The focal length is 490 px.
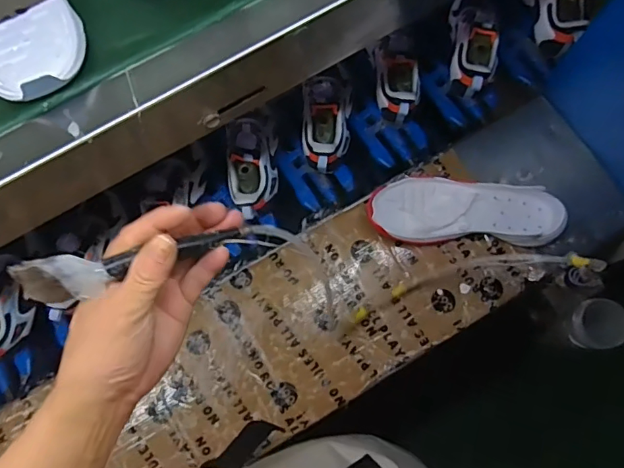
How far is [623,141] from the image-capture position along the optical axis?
2.253 feet

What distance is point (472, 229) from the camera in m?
0.684

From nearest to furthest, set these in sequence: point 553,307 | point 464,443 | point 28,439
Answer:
point 28,439
point 553,307
point 464,443

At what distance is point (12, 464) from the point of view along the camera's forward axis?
30.5 centimetres

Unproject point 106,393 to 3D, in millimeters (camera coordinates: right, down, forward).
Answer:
(-135, 105, 317)

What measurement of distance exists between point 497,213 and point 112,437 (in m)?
0.554

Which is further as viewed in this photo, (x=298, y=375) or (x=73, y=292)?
(x=298, y=375)

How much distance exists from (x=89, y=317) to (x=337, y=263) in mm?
417

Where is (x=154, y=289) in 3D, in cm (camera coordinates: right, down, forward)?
(-10.4, 3.7, 31.9)

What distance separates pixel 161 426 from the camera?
0.633m

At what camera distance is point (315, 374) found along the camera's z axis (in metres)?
0.655

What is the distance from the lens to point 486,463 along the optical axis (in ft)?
4.338

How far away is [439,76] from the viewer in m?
0.802

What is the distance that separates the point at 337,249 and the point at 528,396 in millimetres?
845

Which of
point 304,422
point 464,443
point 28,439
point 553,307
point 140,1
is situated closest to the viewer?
point 28,439

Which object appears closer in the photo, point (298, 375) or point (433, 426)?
point (298, 375)

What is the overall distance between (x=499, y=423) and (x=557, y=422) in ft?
0.523

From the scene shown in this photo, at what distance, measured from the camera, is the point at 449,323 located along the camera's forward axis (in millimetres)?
671

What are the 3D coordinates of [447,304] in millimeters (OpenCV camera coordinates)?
(184, 97, 679)

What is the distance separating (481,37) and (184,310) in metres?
0.596

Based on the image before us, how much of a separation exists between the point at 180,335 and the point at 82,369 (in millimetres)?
72

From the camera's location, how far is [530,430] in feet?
4.072

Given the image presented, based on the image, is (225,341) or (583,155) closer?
(225,341)
